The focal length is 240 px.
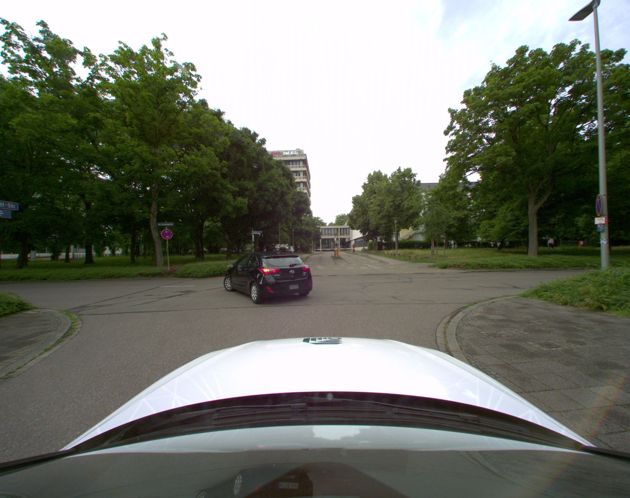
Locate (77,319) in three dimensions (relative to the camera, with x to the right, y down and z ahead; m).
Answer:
(-5.81, 1.70, 5.92)

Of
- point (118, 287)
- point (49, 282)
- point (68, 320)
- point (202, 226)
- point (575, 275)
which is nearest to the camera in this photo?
point (68, 320)

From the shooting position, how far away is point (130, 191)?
49.6ft

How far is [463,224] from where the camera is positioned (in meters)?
31.7

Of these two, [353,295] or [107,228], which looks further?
[107,228]

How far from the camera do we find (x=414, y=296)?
7.34 metres

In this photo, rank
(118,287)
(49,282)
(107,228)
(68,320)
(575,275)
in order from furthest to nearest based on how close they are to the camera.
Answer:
(107,228), (49,282), (118,287), (575,275), (68,320)

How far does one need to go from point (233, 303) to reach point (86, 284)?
459 inches

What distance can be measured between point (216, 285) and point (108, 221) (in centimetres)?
1510

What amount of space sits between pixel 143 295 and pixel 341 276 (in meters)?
9.05

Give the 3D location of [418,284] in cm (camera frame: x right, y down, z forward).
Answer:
(417, 142, 954)

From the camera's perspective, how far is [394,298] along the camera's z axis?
7055 mm

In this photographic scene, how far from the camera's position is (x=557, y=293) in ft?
19.6

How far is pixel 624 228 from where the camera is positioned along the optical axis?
27.1 metres

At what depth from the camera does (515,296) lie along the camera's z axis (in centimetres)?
685

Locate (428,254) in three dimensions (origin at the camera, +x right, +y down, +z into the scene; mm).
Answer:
(11868, 563, 24514)

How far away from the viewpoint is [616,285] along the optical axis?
522 centimetres

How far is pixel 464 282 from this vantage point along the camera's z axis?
995 centimetres

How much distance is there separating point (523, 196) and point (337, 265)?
17.2m

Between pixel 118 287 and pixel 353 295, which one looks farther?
pixel 118 287

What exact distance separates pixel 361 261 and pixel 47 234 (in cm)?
3130

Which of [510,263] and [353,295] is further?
[510,263]

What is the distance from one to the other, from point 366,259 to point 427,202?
8413 millimetres
